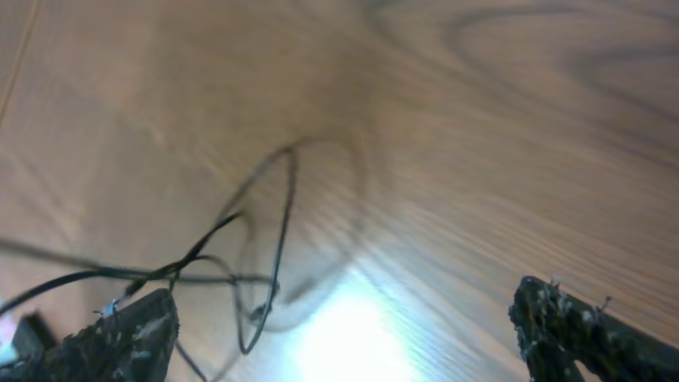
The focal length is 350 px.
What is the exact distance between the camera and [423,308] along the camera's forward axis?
0.309 m

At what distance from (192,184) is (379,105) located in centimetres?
26.6

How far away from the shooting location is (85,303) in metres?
0.534

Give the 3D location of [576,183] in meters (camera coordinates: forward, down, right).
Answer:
(0.266, -0.006, 0.183)

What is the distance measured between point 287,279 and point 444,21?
0.985ft

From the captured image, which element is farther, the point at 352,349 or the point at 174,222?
the point at 174,222

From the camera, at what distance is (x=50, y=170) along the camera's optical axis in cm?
60.8

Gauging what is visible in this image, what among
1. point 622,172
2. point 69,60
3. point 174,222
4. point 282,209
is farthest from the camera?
point 69,60

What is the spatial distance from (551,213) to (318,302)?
0.228m

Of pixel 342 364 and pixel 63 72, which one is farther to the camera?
pixel 63 72

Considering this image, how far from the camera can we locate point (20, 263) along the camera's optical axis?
632mm

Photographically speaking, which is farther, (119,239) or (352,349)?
(119,239)

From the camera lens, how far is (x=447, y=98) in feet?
1.026

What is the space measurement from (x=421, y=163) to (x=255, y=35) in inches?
10.30

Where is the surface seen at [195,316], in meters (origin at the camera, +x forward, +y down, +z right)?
(0.429, 0.157, -0.180)

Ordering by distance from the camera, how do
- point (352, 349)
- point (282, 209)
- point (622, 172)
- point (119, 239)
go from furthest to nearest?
point (119, 239) → point (282, 209) → point (352, 349) → point (622, 172)

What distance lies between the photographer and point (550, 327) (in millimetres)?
80

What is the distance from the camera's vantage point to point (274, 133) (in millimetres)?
395

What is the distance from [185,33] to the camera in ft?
1.557

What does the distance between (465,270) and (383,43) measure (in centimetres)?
23.0

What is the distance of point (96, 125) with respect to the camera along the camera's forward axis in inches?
21.83

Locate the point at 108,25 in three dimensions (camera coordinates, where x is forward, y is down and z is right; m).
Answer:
(0.561, -0.275, -0.383)

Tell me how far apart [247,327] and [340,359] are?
0.119 metres
